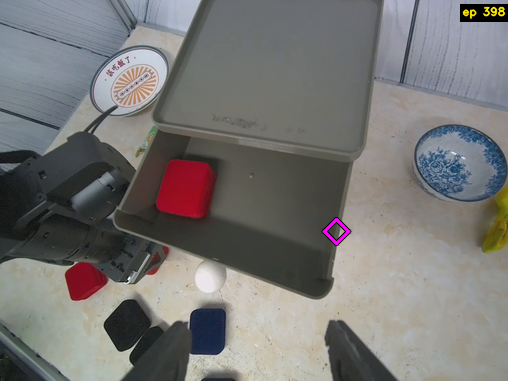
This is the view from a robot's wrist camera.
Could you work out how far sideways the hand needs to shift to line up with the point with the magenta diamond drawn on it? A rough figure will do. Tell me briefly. Maybe 6 cm to the right.
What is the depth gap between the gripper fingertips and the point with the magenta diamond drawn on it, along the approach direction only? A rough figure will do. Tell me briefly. Looks like 7 cm.
